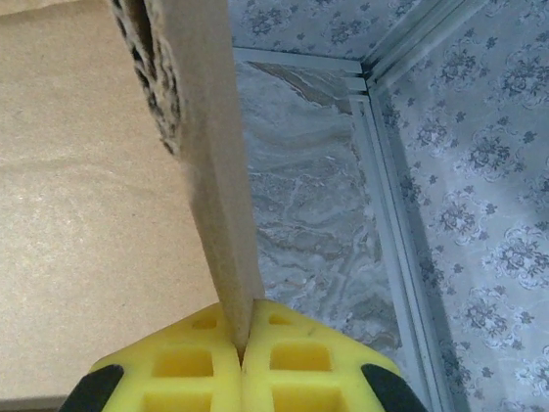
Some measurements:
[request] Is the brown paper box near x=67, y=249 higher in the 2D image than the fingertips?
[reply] Yes.
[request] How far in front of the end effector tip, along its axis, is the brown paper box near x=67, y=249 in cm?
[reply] 4.1 centimetres.
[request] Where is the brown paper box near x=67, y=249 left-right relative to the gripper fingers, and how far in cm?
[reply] Left: 6.0 centimetres.
